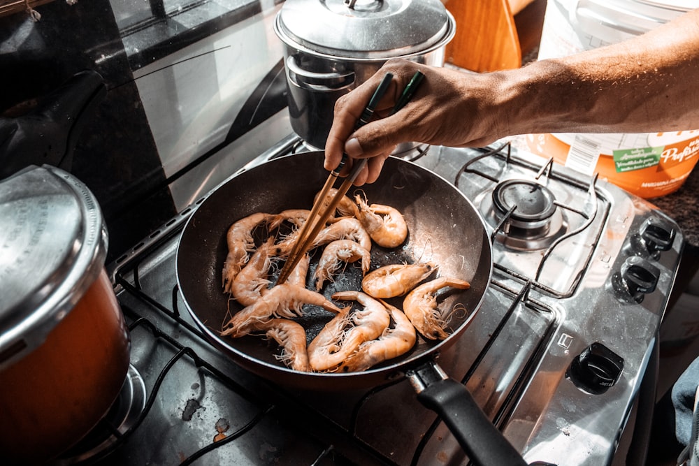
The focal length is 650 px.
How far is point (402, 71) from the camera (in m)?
0.544
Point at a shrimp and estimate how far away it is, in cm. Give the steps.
Position in the image: (275, 308)
Endpoints: (221, 332), (320, 294)
Span in the image = sqrt((320 - 221)**2 + (332 - 294)**2) = 106 px
Actual span ~ 9.5 cm
Distance = focal length * actual span / span in the image = 650 * 9.5 / 106 = 58.3 cm
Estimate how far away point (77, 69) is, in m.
0.569
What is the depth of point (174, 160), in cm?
70.7
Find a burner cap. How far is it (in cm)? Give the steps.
Position in the image: (524, 200)
Endpoints: (493, 191), (555, 209)
Span in the image = sqrt((555 - 493)**2 + (209 - 191)**2) = 65 px
Actual span ~ 6.7 cm
Distance = focal length * actual span / span in the image = 650 * 6.7 / 65 = 67.0 cm
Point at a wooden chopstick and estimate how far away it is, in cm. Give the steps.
Position in the image: (348, 182)
Endpoints: (277, 283), (417, 71)
Span in the image = sqrt((417 - 277)**2 + (283 - 71)**2) = 254 px
Actual span ~ 22.9 cm
Distance = focal length * actual span / span in the image = 650 * 22.9 / 254 = 58.6 cm
